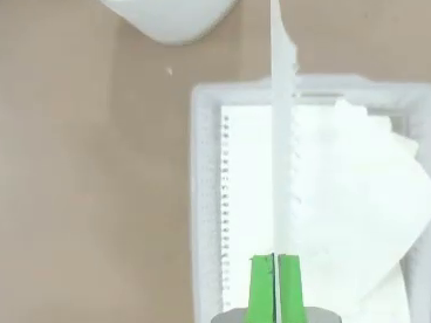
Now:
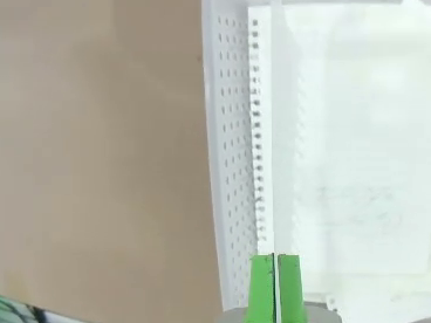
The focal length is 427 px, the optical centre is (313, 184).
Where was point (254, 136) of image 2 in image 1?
[223, 205]
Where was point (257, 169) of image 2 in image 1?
[223, 230]
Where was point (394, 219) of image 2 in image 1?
[331, 271]
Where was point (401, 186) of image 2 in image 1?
[336, 244]
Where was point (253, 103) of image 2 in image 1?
[223, 179]
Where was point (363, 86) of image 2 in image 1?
[306, 167]
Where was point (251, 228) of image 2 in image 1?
[217, 280]
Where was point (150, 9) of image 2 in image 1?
[141, 103]
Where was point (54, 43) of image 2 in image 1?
[55, 122]
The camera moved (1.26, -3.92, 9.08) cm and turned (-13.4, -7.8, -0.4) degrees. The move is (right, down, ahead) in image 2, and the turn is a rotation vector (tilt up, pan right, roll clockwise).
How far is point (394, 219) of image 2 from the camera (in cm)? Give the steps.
In image 1: (331, 271)
Lens distortion: small
Corrected for the turn = (331, 271) rotated by (13.4, 7.8, 0.4) degrees = (389, 171)
Shift in y = 171 - 219 = -48 px
Pixels from centre = 171 - 184 = -13 px
Depth = (focal length × move down - pixels from centre × move ahead) / shift = (427 × (-3.92) - (-13) × 9.08) / (-48) = (-1673.84 - (-118.04)) / (-48) = -1555.8 / (-48) = 32.4 cm
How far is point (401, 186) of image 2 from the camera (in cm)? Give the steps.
In image 1: (336, 244)
Lens distortion: small
Corrected for the turn = (336, 244) rotated by (13.4, 7.8, 0.4) degrees = (395, 144)
Shift in y = 144 - 186 = -42 px
Pixels from centre = 144 - 184 = -40 px
Depth = (focal length × move down - pixels from centre × move ahead) / shift = (427 × (-3.92) - (-40) × 9.08) / (-42) = (-1673.84 - (-363.2)) / (-42) = -1310.64 / (-42) = 31.2 cm
